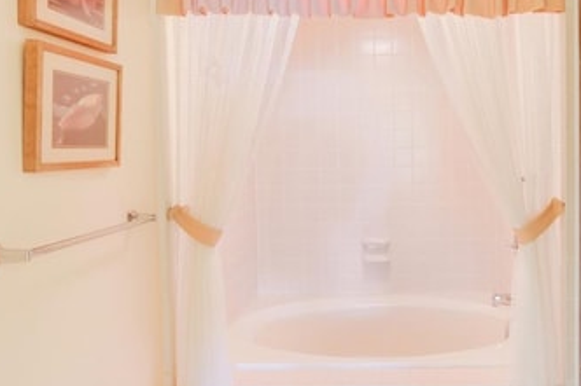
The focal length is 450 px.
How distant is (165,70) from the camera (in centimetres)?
188

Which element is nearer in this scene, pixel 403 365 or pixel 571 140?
pixel 571 140

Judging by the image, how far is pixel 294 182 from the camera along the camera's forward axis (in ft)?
9.42

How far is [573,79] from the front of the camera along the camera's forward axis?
1549mm

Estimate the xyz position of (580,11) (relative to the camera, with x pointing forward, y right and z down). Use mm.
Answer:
(1500, 1124, -710)

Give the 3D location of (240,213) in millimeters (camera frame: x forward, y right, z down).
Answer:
(2872, -259, 111)

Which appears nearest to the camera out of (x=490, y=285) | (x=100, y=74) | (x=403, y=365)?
(x=100, y=74)

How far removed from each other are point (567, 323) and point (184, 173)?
1.63 metres

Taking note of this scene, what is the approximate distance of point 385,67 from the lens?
2.64 meters

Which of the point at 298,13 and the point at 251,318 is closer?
the point at 298,13

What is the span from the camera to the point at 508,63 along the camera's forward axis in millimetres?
1564

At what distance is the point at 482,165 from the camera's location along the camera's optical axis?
1.67 metres

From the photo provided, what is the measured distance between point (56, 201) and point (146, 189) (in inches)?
18.6

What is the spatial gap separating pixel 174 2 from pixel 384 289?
6.34 feet

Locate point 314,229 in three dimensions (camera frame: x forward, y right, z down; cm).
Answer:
(287, 17, 22)

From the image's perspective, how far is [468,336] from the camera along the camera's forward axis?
8.15 ft

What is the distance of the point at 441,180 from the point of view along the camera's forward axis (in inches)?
104

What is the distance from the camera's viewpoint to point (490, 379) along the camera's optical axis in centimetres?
175

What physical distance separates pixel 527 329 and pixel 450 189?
3.77 feet

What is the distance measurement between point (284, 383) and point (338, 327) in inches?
32.9

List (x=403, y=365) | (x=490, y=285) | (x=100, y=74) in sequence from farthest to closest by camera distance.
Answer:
(x=490, y=285) → (x=403, y=365) → (x=100, y=74)

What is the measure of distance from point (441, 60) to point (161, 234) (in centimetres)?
131
